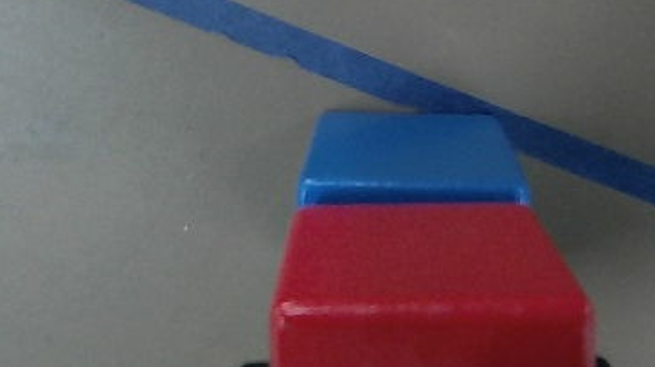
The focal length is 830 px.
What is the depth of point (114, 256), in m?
0.235
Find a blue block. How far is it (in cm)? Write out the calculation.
Pixel: (409, 164)
Edges: (304, 159), (514, 156)
Span in pixels = sqrt((514 - 304)**2 + (159 - 156)**2) = 210 px
Real span ~ 4.8 cm
Distance = focal length * real span / span in pixels = 830 * 4.8 / 210 = 19.0 cm
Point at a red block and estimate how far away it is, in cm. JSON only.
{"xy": [429, 366], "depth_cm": 12.8}
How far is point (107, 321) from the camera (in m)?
0.240
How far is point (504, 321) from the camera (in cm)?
12.7
